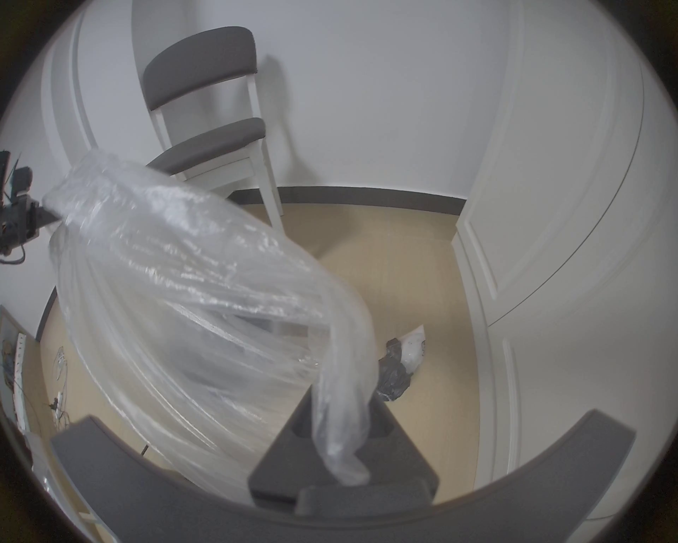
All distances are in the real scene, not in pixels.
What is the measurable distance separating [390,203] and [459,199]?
327mm

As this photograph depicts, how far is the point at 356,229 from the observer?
739mm

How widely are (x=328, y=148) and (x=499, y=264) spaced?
714 millimetres

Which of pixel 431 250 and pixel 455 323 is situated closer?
pixel 455 323

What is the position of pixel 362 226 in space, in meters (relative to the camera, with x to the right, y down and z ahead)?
(0.097, -0.194, 0.748)

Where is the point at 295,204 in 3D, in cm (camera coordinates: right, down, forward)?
(-22.6, -35.3, 88.9)

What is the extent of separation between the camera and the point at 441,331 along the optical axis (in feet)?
1.542

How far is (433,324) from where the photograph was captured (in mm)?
484

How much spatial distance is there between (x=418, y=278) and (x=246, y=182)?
36.04 inches

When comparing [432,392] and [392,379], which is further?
[432,392]

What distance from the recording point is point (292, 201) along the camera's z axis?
0.877 meters

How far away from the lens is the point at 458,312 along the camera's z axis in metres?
0.497

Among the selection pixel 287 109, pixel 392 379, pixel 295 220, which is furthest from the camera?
pixel 295 220

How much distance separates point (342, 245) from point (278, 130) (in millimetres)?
549

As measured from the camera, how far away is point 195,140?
0.282 m

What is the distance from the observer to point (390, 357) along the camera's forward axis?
1.245 ft

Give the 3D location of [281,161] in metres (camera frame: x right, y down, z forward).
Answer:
(-0.255, -0.499, 0.717)

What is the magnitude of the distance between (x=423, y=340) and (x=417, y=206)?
640mm

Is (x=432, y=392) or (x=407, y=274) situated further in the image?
(x=407, y=274)

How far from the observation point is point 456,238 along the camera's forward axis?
2.039 ft

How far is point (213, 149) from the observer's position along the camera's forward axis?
0.251 m

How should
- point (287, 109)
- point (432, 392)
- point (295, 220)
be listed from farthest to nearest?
1. point (295, 220)
2. point (287, 109)
3. point (432, 392)

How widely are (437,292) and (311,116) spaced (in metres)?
0.779
